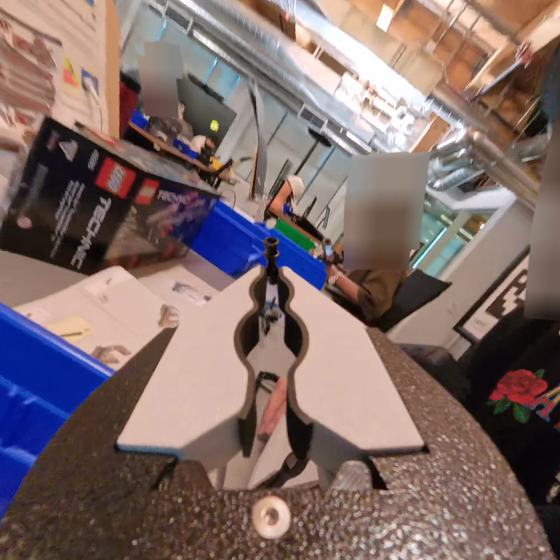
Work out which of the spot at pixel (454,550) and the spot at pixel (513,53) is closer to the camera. the spot at pixel (454,550)
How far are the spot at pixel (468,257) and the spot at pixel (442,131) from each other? 155 cm
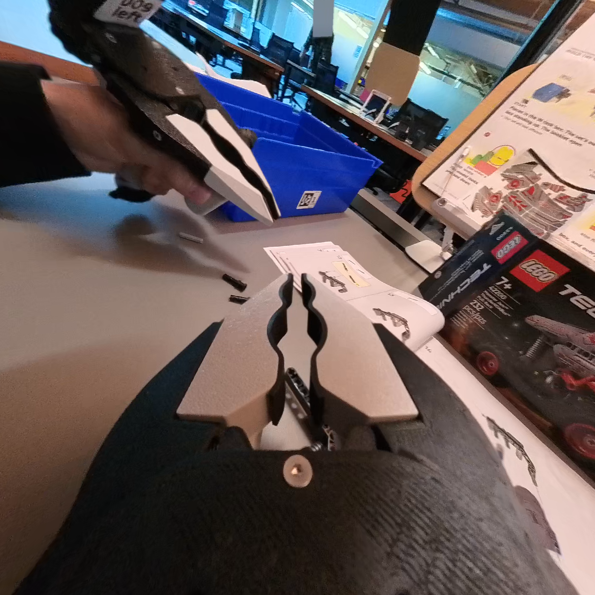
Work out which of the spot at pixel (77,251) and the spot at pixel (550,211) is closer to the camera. the spot at pixel (77,251)
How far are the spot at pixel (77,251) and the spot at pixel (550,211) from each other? 51 cm
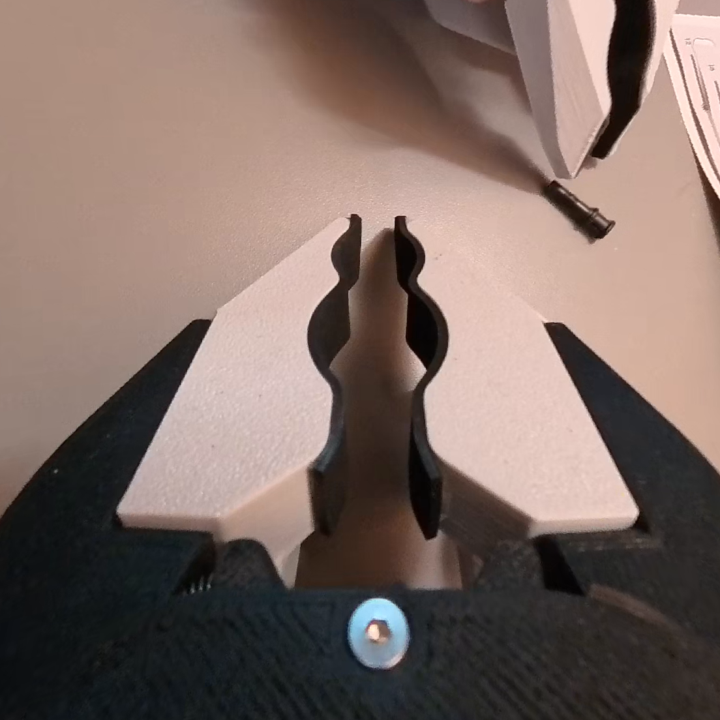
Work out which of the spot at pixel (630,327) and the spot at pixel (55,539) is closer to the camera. the spot at pixel (55,539)
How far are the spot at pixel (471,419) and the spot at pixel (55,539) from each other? 5 cm
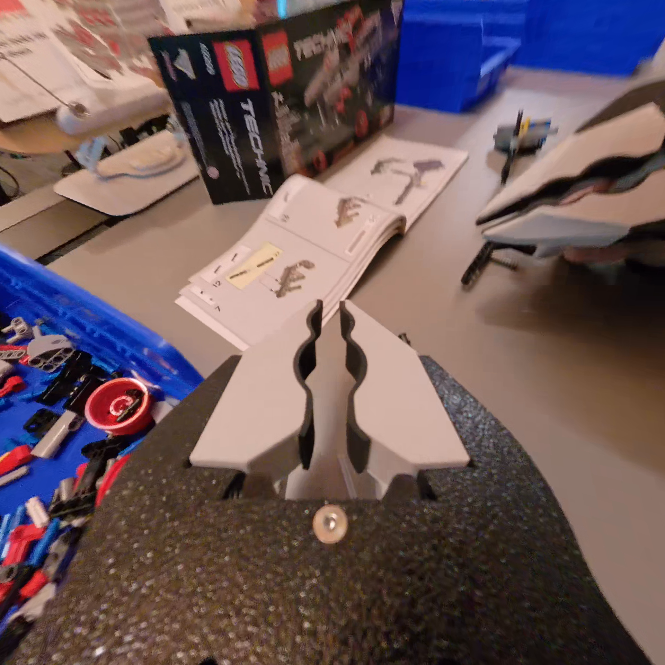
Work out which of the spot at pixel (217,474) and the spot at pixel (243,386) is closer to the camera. the spot at pixel (217,474)
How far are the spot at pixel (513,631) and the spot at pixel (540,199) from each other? 19 cm
